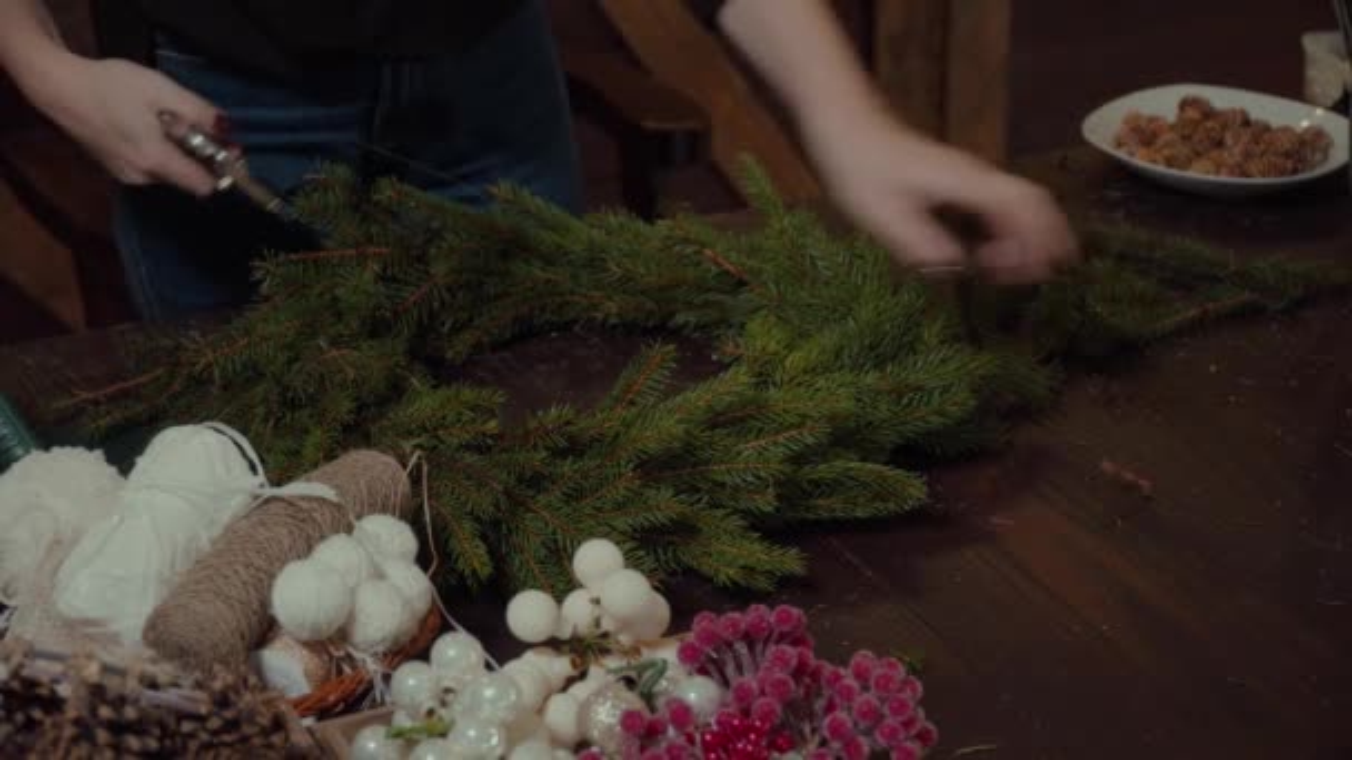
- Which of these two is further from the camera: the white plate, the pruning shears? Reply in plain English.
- Looking at the white plate and the pruning shears, the one further back is the white plate.
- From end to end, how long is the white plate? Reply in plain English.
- Based on the photo, the length of the white plate is estimated at 0.23m.
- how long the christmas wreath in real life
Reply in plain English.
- Tip to tip, the christmas wreath measures about 0.85m.
